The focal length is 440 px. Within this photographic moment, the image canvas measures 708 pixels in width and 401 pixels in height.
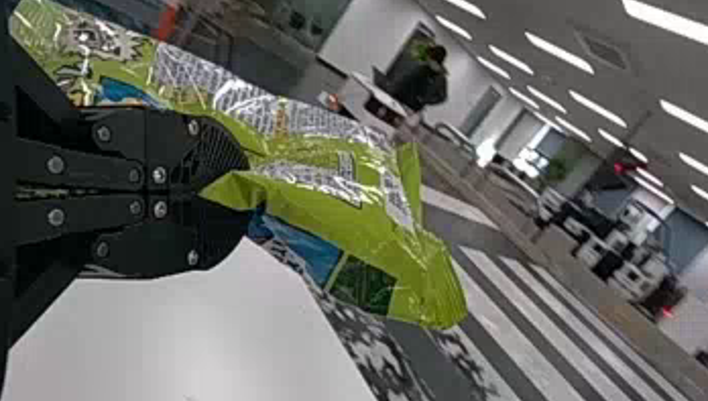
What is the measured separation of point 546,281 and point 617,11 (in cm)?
311.7

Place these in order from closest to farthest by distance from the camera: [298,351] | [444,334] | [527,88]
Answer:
[298,351], [444,334], [527,88]

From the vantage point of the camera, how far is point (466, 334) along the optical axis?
106.45 inches

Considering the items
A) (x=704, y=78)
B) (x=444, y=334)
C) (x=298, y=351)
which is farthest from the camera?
(x=704, y=78)

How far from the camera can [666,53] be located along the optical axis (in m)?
4.12

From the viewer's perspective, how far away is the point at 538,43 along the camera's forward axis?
22.792 ft

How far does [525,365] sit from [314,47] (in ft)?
24.19

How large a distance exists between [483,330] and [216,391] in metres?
2.79

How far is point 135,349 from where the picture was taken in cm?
38.2

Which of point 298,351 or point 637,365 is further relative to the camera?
point 637,365

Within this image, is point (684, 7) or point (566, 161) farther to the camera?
point (566, 161)

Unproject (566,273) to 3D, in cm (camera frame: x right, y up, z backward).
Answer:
(317.5, -109.6, -640.1)

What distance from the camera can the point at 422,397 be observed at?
189.8cm

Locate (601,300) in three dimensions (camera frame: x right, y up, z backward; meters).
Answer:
(3.655, -1.478, -6.299)

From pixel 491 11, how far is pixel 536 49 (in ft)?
3.44

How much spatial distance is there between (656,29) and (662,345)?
169.36 inches

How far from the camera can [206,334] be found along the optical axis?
0.44m

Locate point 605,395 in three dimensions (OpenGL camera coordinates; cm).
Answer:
(190.8, -148.7, -324.1)

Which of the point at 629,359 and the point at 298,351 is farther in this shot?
the point at 629,359

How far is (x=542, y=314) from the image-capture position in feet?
13.38

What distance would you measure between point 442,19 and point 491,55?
130.3cm

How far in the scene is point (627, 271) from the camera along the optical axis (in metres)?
7.71

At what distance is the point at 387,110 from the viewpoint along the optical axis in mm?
4804
